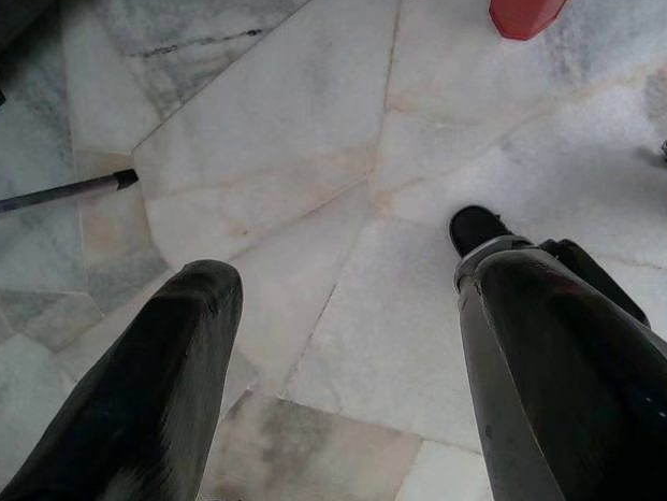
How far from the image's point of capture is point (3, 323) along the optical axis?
80.6 centimetres

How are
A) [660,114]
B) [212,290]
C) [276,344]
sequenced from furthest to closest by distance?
[276,344], [660,114], [212,290]

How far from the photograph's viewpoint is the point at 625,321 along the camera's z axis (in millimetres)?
66

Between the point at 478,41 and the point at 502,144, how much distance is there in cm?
13.4

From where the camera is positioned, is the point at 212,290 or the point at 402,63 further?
the point at 402,63

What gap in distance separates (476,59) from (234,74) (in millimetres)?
333

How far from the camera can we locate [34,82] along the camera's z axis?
2.324ft

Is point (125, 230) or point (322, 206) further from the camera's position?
point (125, 230)

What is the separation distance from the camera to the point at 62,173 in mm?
720

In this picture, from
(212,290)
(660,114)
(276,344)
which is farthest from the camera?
(276,344)

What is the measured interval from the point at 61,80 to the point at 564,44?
2.421 feet

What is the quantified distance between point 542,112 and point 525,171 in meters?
0.08

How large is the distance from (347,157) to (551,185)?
0.890 feet

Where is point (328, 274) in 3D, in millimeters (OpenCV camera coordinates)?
(-8, 36, 640)

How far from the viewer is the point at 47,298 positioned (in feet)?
2.53

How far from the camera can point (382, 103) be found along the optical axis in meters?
0.59

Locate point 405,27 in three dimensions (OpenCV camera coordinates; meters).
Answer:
(0.094, -0.292, 0.569)

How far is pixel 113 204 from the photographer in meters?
0.71

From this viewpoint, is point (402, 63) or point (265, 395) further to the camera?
point (265, 395)

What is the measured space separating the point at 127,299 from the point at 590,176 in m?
0.72

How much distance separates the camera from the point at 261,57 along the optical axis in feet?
2.02

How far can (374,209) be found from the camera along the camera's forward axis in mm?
612

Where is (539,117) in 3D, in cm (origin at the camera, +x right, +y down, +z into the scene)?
(26.4, -17.0, 55.5)
